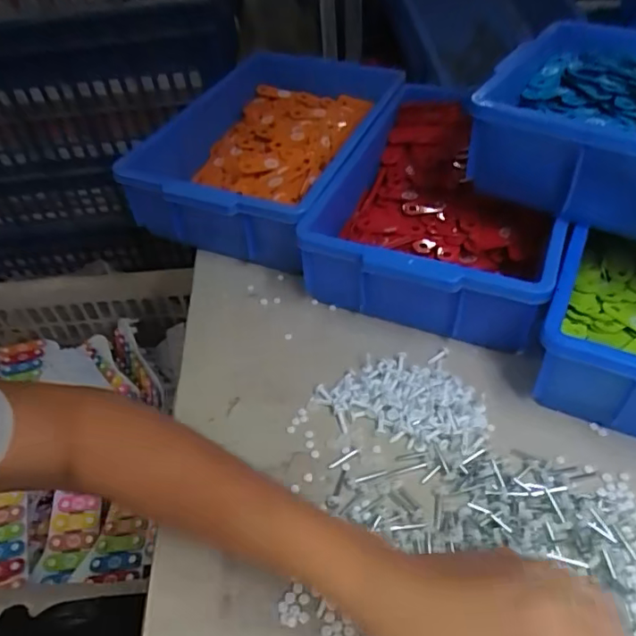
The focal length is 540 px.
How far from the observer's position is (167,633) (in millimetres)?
378

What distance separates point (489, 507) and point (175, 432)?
9.66 inches

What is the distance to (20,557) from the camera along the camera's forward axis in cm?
81.6

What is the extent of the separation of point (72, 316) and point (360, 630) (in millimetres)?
937

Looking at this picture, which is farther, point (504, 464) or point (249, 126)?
point (249, 126)

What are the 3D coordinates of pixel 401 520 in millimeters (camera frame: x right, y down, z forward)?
(65, 156, 421)

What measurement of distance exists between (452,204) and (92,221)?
85.7cm

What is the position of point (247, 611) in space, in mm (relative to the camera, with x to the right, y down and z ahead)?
(-50, 208, 385)

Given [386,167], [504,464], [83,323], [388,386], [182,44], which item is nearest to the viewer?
[504,464]

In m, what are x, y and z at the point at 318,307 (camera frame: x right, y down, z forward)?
(0.000, -0.011, 0.592)

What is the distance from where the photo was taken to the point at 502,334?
0.52m

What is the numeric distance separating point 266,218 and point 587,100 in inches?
13.86

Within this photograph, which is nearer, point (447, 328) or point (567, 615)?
point (567, 615)

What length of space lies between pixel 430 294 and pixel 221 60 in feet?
2.07

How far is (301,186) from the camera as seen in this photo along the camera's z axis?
658mm

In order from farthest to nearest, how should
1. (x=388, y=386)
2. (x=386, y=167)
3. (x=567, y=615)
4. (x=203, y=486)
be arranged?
(x=386, y=167)
(x=388, y=386)
(x=203, y=486)
(x=567, y=615)

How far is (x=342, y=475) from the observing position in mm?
454

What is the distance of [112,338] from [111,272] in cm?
14.9

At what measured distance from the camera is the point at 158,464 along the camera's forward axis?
36.3 cm

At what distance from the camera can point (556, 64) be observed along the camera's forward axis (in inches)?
22.98

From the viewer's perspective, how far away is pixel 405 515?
16.66 inches

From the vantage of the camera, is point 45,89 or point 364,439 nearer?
point 364,439

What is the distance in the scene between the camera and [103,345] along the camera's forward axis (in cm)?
114.8
